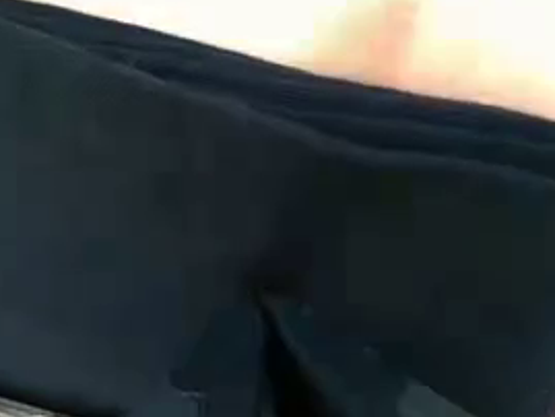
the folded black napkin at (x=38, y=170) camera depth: 107 mm.
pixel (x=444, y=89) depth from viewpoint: 99 mm.
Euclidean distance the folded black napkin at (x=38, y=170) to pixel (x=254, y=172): 37 mm.
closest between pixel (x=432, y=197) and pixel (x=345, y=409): Pixel (x=345, y=409).
